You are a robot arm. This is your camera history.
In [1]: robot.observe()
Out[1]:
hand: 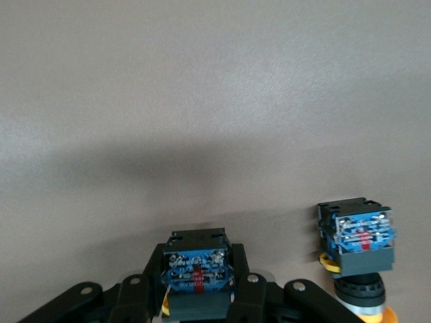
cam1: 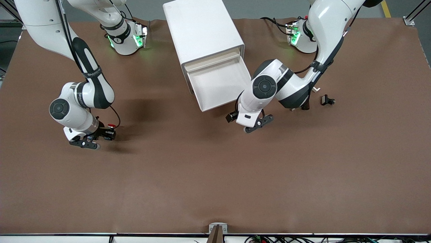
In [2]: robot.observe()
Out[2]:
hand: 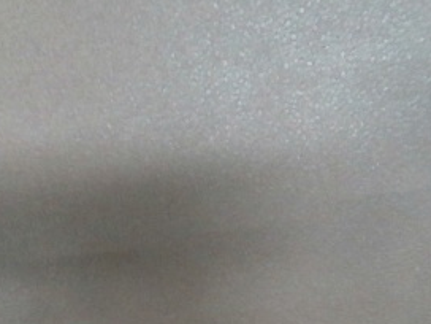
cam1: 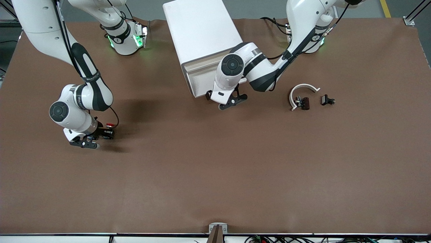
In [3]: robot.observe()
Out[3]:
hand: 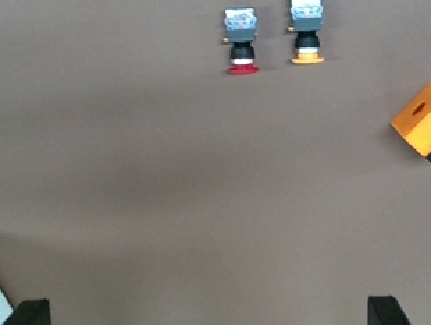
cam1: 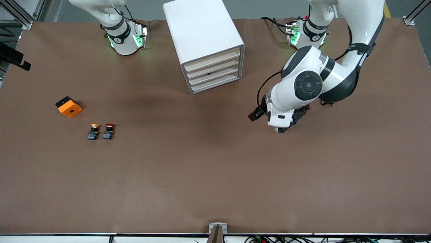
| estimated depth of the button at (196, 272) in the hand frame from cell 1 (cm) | 13.5 |
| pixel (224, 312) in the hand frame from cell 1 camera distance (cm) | 13.2 |
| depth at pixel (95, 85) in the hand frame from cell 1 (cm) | 16.5 |
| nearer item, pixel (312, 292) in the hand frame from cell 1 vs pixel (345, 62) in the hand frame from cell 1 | pixel (312, 292) in the hand frame from cell 1 |
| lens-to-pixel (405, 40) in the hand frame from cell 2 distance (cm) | 14.7 |
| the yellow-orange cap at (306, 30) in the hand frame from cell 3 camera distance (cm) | 61.0 |
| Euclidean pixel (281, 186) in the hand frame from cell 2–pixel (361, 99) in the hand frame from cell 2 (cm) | 2.8 |
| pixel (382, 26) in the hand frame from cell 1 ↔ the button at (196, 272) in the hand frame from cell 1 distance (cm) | 18.4 |
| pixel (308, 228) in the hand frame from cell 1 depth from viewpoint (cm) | 17.9 |
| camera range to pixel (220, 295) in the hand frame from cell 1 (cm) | 13.5 |
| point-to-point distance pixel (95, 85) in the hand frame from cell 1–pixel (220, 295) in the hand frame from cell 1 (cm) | 14.6 |
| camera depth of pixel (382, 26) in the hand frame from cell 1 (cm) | 16.2 |
